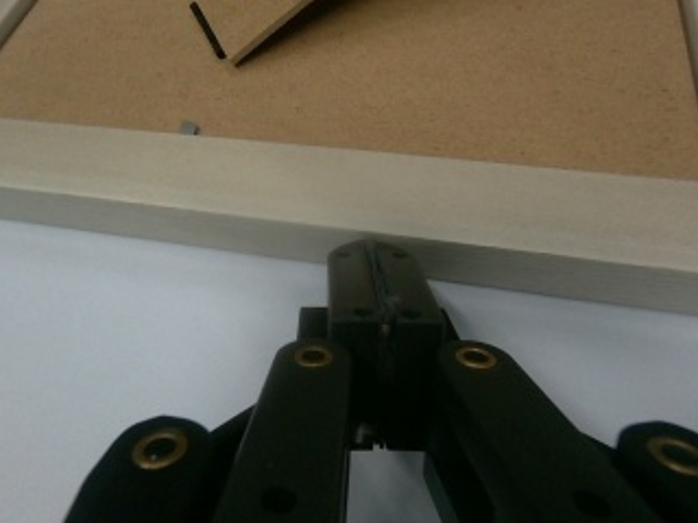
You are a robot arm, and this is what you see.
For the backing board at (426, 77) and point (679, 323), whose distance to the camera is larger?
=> The backing board at (426, 77)
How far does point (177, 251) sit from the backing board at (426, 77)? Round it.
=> Approx. 11 cm
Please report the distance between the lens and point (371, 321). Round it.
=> Approx. 8 cm
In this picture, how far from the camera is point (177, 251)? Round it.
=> Approx. 16 cm
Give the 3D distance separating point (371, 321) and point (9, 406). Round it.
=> Approx. 12 cm
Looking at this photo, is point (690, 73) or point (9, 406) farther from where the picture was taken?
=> Point (690, 73)
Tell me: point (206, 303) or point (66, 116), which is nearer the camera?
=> Point (206, 303)
